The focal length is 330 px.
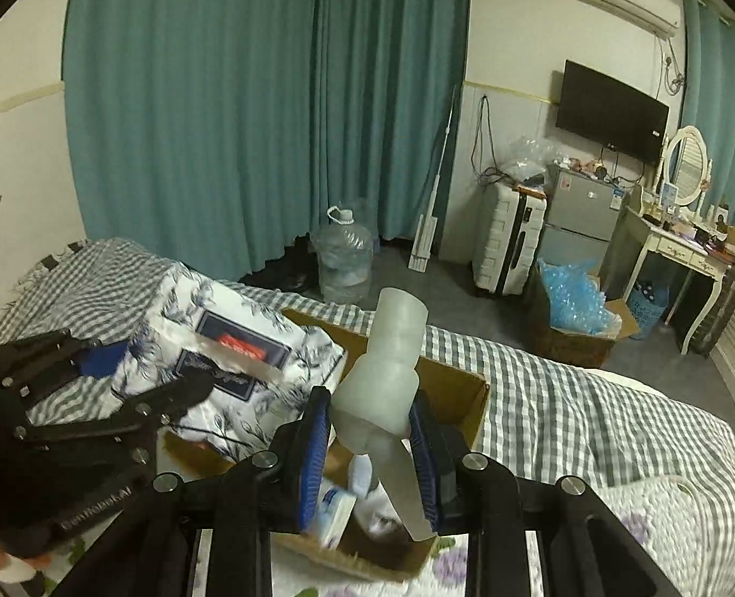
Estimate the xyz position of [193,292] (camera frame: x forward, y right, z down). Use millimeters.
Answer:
(155, -90, -4)

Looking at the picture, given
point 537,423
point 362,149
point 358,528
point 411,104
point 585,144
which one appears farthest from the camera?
point 362,149

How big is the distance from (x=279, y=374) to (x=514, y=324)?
5.373 feet

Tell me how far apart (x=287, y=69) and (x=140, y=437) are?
6.181 feet

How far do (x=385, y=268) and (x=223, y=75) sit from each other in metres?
1.379

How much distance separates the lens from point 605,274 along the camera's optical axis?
1635mm

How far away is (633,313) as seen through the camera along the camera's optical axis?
1.435 metres

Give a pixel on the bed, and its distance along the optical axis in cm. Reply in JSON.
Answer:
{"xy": [585, 408], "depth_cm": 36.6}

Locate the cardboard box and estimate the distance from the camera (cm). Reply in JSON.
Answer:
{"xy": [456, 381], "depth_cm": 28.3}

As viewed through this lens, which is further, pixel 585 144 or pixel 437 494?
pixel 585 144

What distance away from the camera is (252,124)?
4.388 feet

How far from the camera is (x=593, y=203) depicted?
51.60 inches

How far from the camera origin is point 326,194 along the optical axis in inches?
82.69

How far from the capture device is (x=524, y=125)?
4.997 feet

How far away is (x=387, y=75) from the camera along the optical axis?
1650 millimetres

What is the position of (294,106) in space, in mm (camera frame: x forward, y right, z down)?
(1622, -408, -1085)

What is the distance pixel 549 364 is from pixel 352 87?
1901 mm

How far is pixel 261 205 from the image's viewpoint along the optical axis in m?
1.605

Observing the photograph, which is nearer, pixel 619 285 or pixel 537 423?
pixel 537 423
